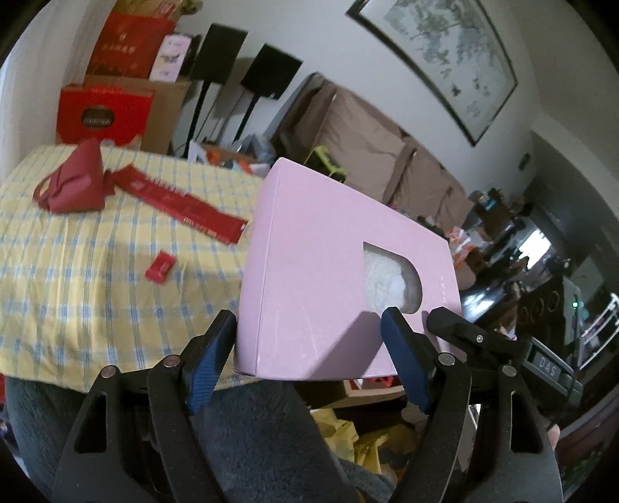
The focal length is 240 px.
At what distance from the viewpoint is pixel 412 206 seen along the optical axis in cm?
141.7

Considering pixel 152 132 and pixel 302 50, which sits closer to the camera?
pixel 152 132

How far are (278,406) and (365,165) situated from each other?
108.0cm

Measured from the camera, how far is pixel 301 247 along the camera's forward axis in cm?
11.1

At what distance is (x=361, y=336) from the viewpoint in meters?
0.111

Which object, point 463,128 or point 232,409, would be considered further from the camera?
point 463,128

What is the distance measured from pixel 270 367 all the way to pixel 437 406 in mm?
63

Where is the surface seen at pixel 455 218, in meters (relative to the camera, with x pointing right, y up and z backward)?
(1.295, 0.264, -1.788)

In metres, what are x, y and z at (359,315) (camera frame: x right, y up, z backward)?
(0.026, -0.033, -0.115)

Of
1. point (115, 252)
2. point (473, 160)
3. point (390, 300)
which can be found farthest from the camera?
point (473, 160)

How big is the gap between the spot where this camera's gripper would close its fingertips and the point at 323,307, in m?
0.027

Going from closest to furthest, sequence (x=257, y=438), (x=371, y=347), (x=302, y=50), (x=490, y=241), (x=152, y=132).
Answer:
(x=371, y=347), (x=257, y=438), (x=152, y=132), (x=302, y=50), (x=490, y=241)

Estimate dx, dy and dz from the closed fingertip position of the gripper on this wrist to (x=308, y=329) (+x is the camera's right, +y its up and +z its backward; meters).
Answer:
(0.001, 0.000, 0.033)

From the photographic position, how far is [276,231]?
0.349 feet

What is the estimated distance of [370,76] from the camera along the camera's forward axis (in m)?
1.050

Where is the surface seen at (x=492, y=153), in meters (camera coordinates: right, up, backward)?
(2.018, 1.038, -1.867)

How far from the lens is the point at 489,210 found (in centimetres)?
227.7

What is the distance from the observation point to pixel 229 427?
0.175 meters

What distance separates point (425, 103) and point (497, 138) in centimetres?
128.5

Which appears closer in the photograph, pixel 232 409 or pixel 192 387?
pixel 192 387

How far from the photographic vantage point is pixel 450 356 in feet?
0.232

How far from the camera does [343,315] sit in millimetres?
110

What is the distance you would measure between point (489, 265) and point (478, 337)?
166.60 inches

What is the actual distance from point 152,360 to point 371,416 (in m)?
0.923

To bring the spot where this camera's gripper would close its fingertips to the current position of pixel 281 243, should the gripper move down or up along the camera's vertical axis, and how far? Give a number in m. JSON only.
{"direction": "up", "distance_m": 0.037}

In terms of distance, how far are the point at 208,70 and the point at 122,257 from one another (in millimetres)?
737

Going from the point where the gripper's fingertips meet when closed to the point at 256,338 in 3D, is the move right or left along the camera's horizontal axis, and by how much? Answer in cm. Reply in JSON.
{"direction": "left", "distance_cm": 2.0}
